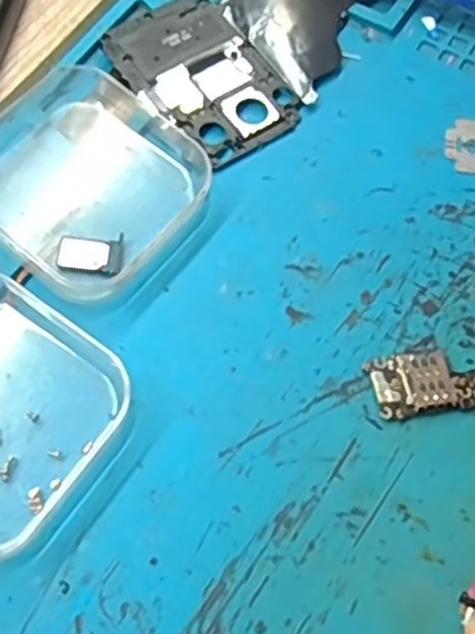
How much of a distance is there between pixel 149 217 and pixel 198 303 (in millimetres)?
33

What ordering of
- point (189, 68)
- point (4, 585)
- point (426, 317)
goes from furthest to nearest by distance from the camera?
point (189, 68), point (426, 317), point (4, 585)

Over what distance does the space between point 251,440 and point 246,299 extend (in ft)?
0.142

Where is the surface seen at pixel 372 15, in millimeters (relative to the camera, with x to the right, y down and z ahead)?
(47, -107, 270)

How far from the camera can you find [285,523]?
0.192 metres

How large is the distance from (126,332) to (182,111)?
0.081 meters

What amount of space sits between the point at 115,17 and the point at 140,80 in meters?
0.031

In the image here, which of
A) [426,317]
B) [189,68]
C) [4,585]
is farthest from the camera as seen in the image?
[189,68]

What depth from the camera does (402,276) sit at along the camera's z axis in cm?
22.8

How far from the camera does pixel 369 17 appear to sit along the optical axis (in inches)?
10.64

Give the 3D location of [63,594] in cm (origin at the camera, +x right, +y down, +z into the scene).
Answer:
(-4.3, 6.9, 17.9)

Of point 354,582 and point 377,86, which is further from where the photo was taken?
point 377,86

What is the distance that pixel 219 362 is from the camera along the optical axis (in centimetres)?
21.1

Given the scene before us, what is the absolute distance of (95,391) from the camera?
202 millimetres

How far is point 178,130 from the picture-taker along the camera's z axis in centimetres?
24.2

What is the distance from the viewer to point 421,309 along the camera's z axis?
22.3 centimetres

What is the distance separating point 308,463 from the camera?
20.0cm

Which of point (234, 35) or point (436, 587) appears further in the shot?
point (234, 35)

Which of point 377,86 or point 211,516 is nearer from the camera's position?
point 211,516

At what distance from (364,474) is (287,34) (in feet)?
0.502

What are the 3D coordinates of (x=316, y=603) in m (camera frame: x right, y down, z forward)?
(0.019, 0.070, 0.184)

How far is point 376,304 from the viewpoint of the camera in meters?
0.223
